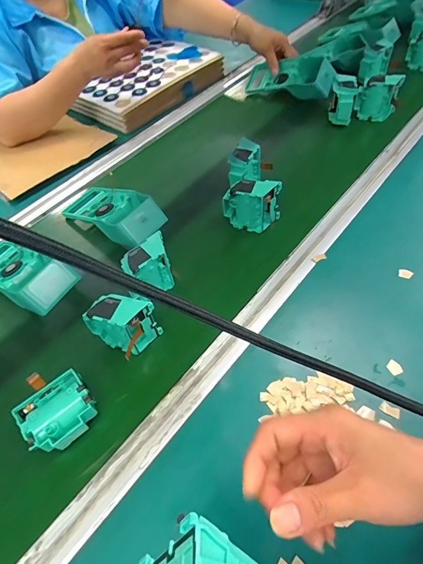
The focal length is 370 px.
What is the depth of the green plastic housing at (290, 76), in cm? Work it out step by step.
Edges: (251, 71), (334, 79)
Physical span ≈ 18.3 cm
Span in the image = √((334 − 251)² + (79 − 71)²) = 83 px
Depth = focal length × physical span / span in the image = 370 × 18.3 / 83 = 81.6 cm
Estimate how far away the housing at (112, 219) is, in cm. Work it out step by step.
Edges: (62, 211), (167, 221)
Physical span ≈ 17.3 cm
Span in the image = √((167 − 62)² + (221 − 211)²) = 105 px
Depth = focal length × physical span / span in the image = 370 × 17.3 / 105 = 61.0 cm
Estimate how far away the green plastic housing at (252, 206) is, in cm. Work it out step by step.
Edges: (222, 206), (278, 206)
Physical span ≈ 8.6 cm
Span in the image = 278 − 222 = 56 px
Depth = focal length × physical span / span in the image = 370 × 8.6 / 56 = 56.8 cm
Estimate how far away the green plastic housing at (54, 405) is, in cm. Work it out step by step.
Edges: (23, 439), (90, 394)
Physical span ≈ 9.0 cm
Span in the image = √((90 − 23)² + (439 − 394)²) = 81 px
Depth = focal length × physical span / span in the image = 370 × 9.0 / 81 = 41.1 cm
